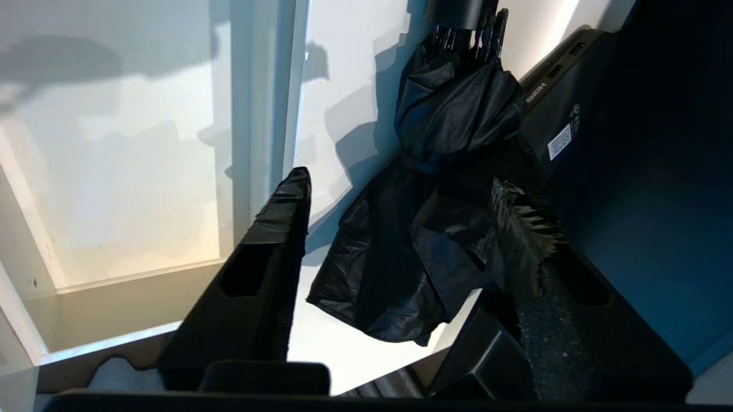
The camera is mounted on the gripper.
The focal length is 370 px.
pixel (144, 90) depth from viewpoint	28.3 centimetres
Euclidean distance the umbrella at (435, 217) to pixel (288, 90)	11.0 centimetres
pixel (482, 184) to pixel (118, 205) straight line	30.9 centimetres
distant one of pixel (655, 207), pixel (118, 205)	pixel (655, 207)
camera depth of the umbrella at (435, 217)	20.5 centimetres
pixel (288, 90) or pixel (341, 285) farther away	pixel (341, 285)
